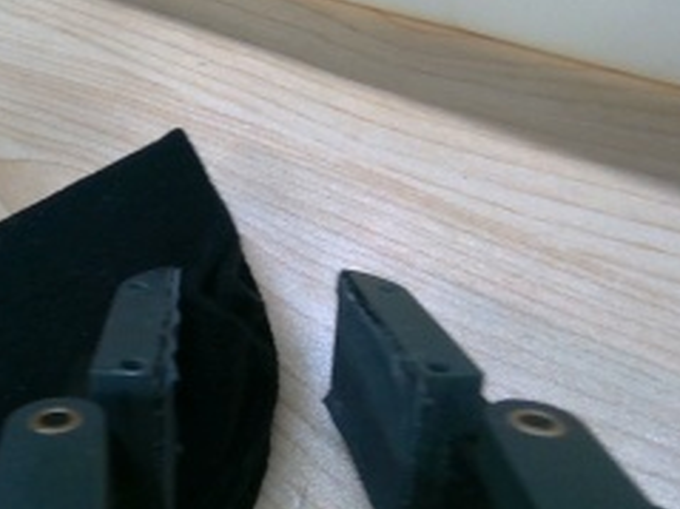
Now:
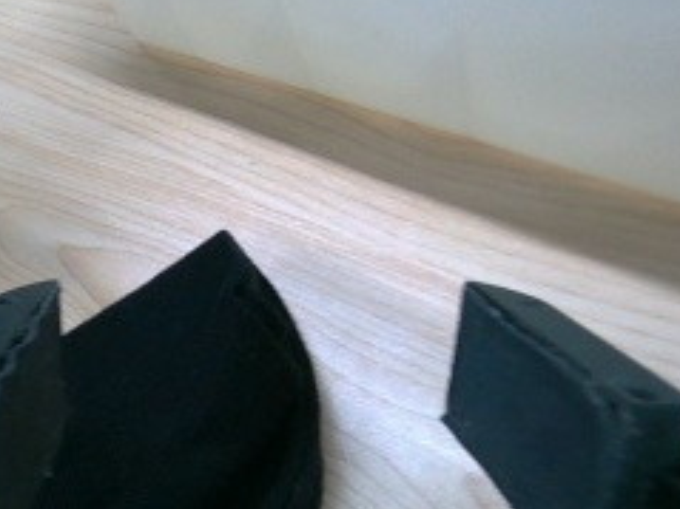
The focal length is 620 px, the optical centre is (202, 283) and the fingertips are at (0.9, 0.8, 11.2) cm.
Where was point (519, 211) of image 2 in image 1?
[507, 110]
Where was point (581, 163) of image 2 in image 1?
[586, 47]
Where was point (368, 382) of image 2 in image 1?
[310, 306]
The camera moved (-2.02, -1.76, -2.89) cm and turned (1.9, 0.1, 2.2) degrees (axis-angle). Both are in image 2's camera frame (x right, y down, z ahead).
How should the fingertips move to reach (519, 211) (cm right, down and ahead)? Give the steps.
Same point in image 1: (507, 110)
Lens distortion: small
Corrected for the turn = (507, 110) rotated by (-1.9, -0.1, -2.2) degrees = (497, 121)
Parallax in y = 121 − 211 = -90 px
Pixels from centre = 121 − 283 = -162 px
Depth = (focal length × move down − pixels from centre × move ahead) / parallax = (620 × (-1.76) − (-162) × (-2.89)) / (-90) = (-1091.2 − 468.18) / (-90) = -1559.38 / (-90) = 17.3 cm
Right of the camera = (x − centre x) × depth / focal length = (519 − 202) × 17.3 / 620 = 8.8 cm
Down from the camera = (y − centre y) × depth / focal length = (211 − 283) × 17.3 / 620 = -2.0 cm
Offset = (right, down, depth) − fingertips = (8.8, -2.0, 17.3) − (0.9, 0.8, 11.2) = (7.9, -2.8, 6.1) cm
Between the fingers? no
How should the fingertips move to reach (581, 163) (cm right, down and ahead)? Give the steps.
Same point in image 1: (586, 47)
Lens distortion: small
Corrected for the turn = (586, 47) rotated by (-1.9, -0.1, -2.2) degrees = (571, 56)
Parallax in y = 56 − 163 = -107 px
Pixels from centre = 56 − 283 = -227 px
Depth = (focal length × move down − pixels from centre × move ahead) / parallax = (620 × (-1.76) − (-227) × (-2.89)) / (-107) = (-1091.2 − 656.03) / (-107) = -1747.23 / (-107) = 16.3 cm
Right of the camera ≈ 10.1 cm
Down from the camera ≈ -3.2 cm
Offset = (right, down, depth) − fingertips = (10.1, -3.2, 16.3) − (0.9, 0.8, 11.2) = (9.2, -4.0, 5.1) cm
Between the fingers? no
